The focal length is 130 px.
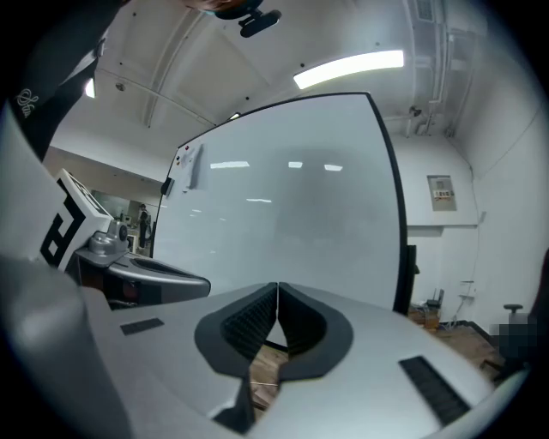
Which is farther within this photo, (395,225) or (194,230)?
(194,230)

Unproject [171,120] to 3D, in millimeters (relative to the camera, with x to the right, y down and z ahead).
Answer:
(-2273, -2172, 1909)

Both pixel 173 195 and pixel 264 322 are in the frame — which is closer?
pixel 264 322

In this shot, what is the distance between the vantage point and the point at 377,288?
0.24 metres

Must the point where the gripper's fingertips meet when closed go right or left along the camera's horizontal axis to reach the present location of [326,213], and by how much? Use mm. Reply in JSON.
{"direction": "right", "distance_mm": 135}

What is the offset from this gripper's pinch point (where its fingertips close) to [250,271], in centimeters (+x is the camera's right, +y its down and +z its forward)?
(-7.2, 10.1, 26.6)

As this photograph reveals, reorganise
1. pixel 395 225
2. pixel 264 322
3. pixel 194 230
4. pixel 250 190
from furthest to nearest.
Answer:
pixel 194 230 > pixel 250 190 > pixel 395 225 > pixel 264 322

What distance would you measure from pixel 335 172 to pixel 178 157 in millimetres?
1005

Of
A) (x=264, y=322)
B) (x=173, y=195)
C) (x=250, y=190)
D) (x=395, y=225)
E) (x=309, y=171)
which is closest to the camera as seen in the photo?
(x=264, y=322)

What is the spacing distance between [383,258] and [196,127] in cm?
362.2

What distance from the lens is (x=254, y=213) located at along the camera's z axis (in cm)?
40.4

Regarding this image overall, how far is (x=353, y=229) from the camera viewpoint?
28.9cm

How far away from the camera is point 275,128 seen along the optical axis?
0.45m

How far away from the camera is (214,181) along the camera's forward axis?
0.51 meters

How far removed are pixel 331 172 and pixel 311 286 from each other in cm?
31.0

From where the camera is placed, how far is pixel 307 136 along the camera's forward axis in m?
0.39

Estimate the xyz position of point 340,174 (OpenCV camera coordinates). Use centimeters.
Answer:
(17.6, -12.7, 32.4)

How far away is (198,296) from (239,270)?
290 millimetres

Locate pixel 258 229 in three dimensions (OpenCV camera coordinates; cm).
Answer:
(-5.5, 2.7, 38.8)

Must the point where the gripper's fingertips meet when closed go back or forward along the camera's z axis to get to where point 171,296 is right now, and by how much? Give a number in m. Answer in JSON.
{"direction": "back", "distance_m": 0.019}

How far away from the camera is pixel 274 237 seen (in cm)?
36.5

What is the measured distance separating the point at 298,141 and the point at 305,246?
13.38 inches

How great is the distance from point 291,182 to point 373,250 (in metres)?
0.29

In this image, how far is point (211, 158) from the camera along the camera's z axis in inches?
22.01

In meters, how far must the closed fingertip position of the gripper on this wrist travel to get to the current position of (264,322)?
0.03

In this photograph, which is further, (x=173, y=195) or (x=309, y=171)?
(x=173, y=195)

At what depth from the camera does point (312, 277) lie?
0.997ft
